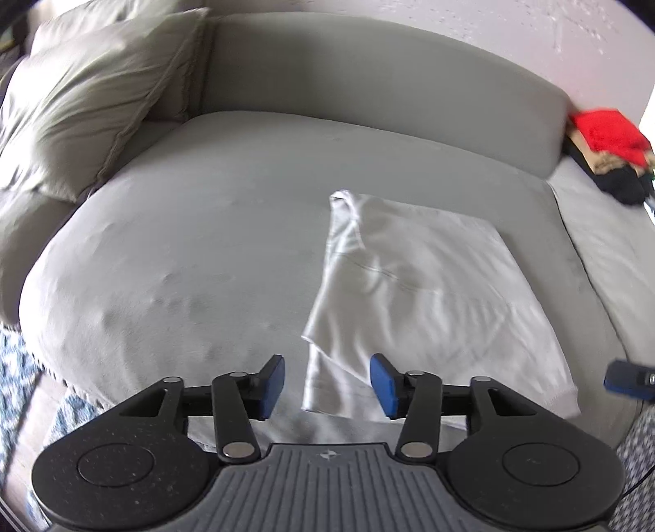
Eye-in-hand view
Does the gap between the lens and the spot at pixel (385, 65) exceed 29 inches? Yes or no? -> No.
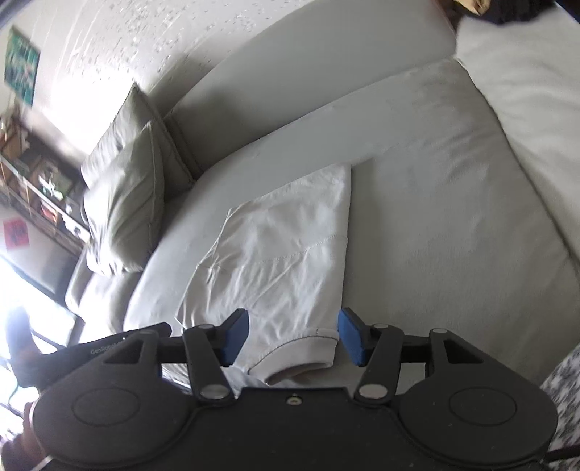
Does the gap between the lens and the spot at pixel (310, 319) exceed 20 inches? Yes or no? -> No.
